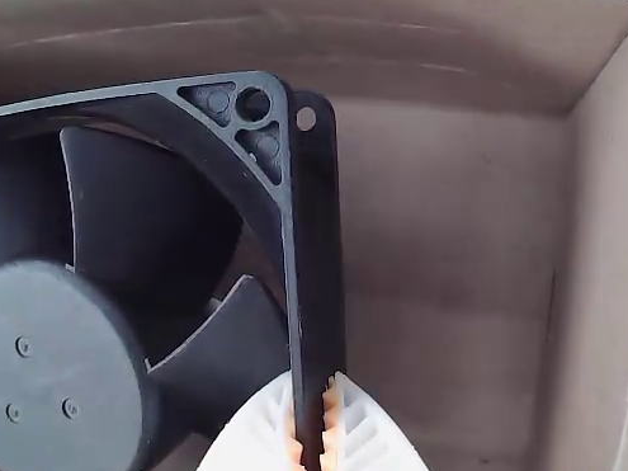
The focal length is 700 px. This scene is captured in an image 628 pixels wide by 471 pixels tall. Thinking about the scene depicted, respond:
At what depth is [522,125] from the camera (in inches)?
6.58

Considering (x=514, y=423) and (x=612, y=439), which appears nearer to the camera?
(x=612, y=439)

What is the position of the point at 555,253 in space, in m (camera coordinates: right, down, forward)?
(0.060, 0.004, 0.165)

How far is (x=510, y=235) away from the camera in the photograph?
0.551 feet

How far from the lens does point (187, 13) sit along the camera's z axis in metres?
0.116

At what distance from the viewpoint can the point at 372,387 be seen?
176 millimetres

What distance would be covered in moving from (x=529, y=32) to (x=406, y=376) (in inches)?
3.88

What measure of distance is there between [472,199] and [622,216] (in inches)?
2.89

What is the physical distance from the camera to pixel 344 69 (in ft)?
0.491

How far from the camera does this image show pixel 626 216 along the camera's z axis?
0.311ft

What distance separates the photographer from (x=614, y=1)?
8.2 centimetres

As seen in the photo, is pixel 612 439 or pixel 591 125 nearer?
pixel 612 439

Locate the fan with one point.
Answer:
(20, 384)

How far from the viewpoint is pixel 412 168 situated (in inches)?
6.86

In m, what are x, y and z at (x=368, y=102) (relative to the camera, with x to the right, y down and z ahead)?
(0.014, -0.034, 0.176)

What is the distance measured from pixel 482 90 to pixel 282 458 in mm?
90

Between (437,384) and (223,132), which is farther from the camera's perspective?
(437,384)

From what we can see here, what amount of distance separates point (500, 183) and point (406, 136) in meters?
0.027
